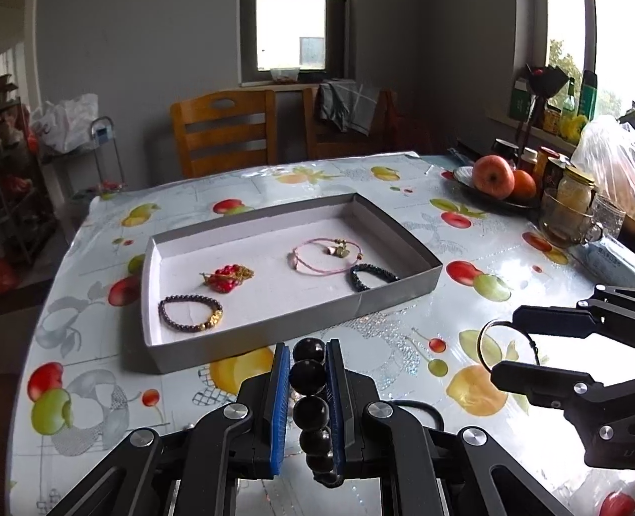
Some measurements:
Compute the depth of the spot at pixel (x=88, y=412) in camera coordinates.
It's about 7.3 inches away.
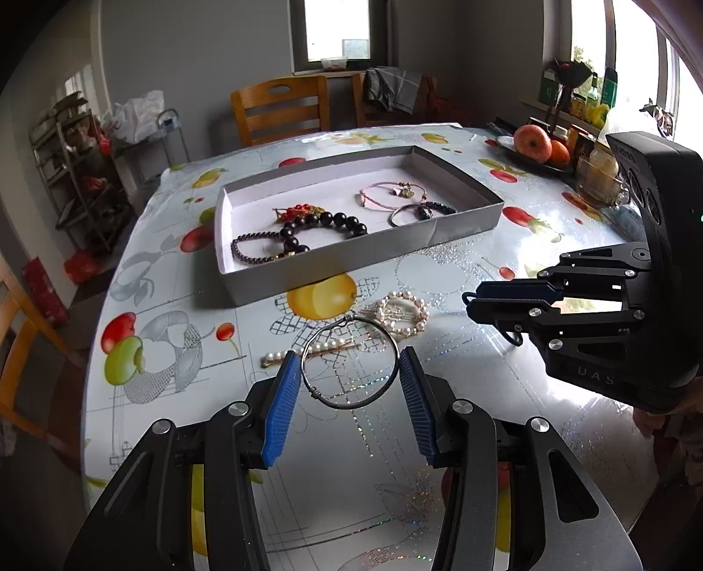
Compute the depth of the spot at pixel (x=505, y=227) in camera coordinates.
It's about 11.2 inches away.
